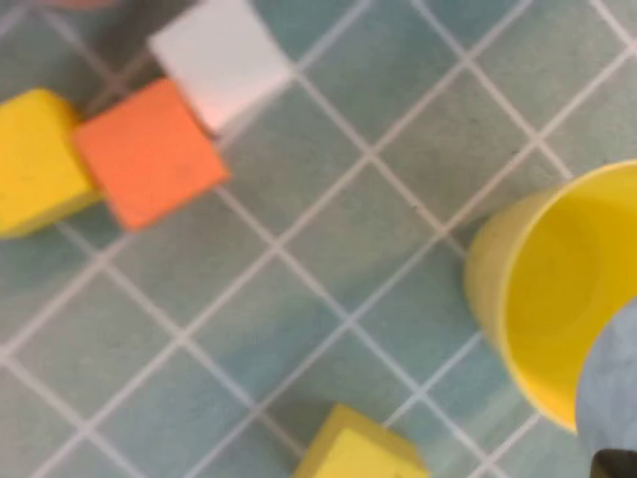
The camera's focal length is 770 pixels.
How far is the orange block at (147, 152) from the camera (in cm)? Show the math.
Physical span ≈ 3.5 cm
Opposite edges: (119, 104), (178, 205)
Apparent span = √((178 - 119)² + (205 - 104)²) = 117 px
Depth = focal length · physical span / apparent span = 770 · 3.5 / 117 = 23.0 cm
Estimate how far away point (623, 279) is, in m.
0.277
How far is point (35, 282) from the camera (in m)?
0.274
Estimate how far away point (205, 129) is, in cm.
25.1
